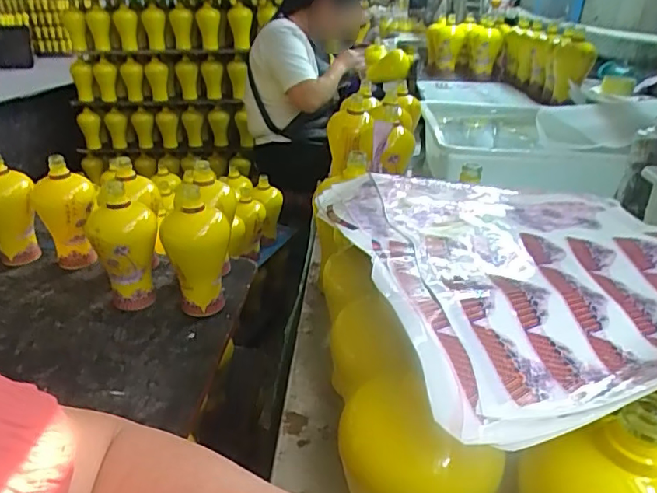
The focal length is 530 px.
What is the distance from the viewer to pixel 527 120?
1.187 m

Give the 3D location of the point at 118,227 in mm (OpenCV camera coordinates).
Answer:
(-328, -30, 814)

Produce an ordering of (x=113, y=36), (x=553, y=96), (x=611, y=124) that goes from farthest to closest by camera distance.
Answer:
(x=113, y=36)
(x=553, y=96)
(x=611, y=124)

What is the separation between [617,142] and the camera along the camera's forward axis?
111.1 cm

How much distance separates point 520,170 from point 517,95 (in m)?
0.569

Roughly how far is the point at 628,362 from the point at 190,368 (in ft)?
1.863

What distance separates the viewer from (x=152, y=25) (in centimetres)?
173.9

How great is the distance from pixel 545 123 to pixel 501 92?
332 mm

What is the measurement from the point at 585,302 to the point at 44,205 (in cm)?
85.3

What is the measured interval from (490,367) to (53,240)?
0.865 metres

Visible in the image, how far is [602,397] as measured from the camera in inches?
12.26

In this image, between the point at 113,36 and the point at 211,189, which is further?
the point at 113,36

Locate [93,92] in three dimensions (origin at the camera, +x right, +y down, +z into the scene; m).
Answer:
(-0.927, -0.606, 2.049)

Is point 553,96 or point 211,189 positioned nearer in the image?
point 211,189

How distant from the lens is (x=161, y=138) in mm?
2147

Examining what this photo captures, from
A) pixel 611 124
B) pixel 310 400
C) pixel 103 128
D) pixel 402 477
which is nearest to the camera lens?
pixel 402 477

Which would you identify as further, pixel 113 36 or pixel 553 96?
pixel 113 36

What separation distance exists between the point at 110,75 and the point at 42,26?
13.05 inches

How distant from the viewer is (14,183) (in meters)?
0.902

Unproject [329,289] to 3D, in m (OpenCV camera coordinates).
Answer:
(0.000, 0.047, 0.581)

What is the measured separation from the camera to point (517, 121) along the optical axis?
119.4 cm

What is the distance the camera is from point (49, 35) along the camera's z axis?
164.5 centimetres

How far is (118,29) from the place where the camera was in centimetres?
185.0
